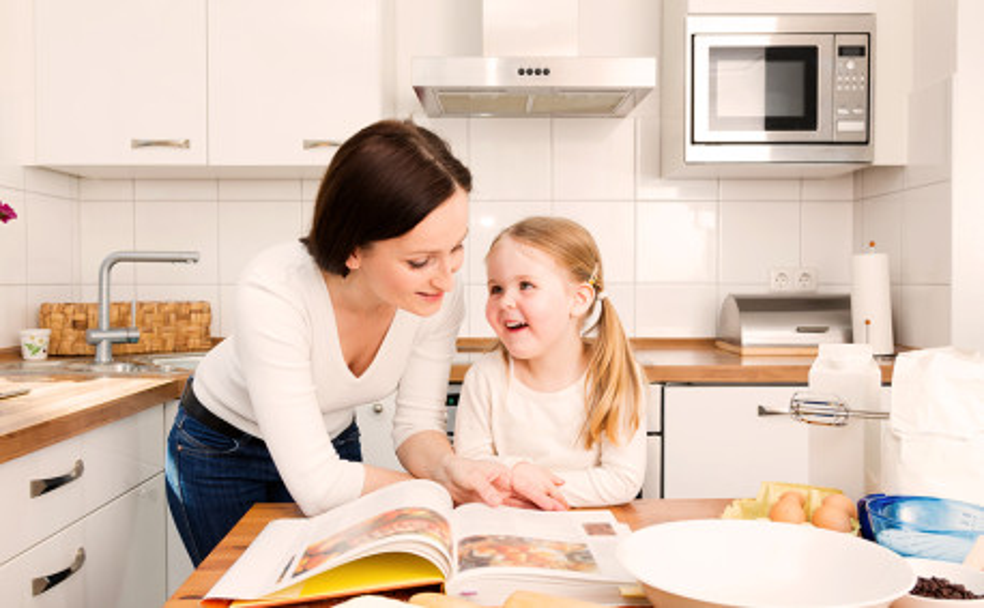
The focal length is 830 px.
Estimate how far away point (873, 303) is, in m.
2.303
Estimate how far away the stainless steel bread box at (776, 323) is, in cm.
235.9
